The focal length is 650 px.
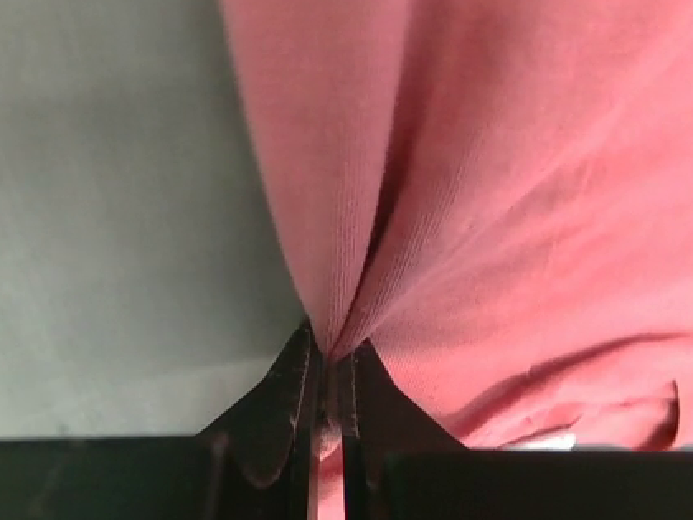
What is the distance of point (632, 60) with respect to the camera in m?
0.125

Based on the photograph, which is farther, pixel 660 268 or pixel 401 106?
pixel 660 268

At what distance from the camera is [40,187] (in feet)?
0.334

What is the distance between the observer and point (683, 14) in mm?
121

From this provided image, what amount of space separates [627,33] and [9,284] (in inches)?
4.78

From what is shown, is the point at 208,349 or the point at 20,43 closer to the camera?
the point at 20,43

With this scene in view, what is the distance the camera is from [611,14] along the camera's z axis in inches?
4.64

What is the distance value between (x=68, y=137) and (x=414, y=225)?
0.068 metres

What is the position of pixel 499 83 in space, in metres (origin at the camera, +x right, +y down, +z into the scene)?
(0.029, -0.033, 0.122)

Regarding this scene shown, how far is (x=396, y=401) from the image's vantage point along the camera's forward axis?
98 millimetres

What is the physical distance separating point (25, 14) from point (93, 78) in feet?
0.040

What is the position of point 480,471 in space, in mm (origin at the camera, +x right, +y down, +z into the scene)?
(7, 11, 35)

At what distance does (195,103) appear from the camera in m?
0.102

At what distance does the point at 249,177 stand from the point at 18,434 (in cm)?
7.8

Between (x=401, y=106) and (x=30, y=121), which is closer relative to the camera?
(x=30, y=121)

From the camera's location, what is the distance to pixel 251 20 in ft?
0.323

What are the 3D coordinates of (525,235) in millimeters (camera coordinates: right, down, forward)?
(42, -6, 150)

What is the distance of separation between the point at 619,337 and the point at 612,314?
15 mm

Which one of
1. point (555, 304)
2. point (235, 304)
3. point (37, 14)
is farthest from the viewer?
point (555, 304)

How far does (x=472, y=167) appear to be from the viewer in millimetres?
131

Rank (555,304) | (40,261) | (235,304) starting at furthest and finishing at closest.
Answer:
(555,304) > (235,304) > (40,261)

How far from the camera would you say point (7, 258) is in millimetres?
108

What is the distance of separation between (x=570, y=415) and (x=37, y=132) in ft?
0.592
